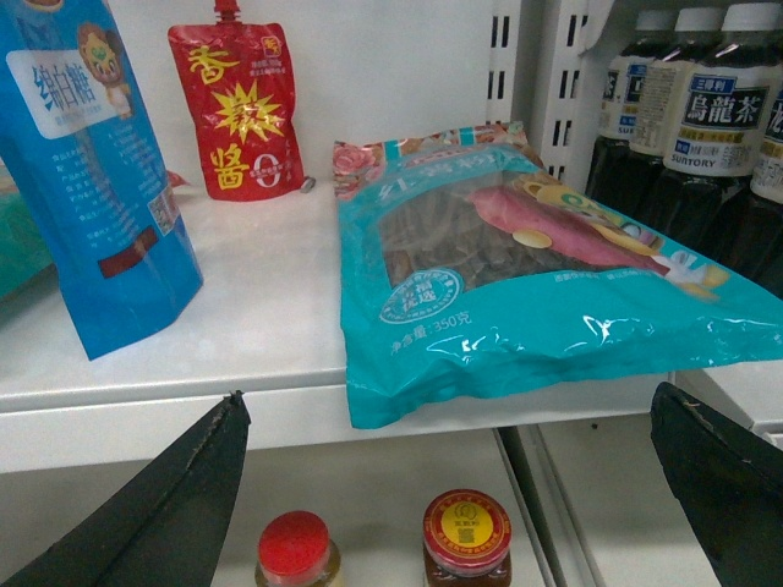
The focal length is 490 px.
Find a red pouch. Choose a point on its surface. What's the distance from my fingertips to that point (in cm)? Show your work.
Where the fingertips would meet: pixel (445, 417), depth: about 10.0 cm
Red pouch: pixel (237, 109), depth: about 43.7 cm
Forward = object depth - fingertip depth = 43.7 - 10.0 = 33.7 cm
Right of the fingertips: about -15.5 cm
Down from the fingertips: about -19.8 cm
Straight-line distance = sqrt(forward^2 + right^2 + down^2) = sqrt(33.7^2 + (-15.5)^2 + (-19.8)^2) = 42.0 cm
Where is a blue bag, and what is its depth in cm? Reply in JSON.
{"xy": [92, 173], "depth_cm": 22.4}
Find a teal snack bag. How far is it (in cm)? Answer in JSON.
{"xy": [525, 275], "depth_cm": 23.5}
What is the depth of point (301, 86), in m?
0.481
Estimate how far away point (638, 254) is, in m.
0.260
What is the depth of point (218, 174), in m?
0.458
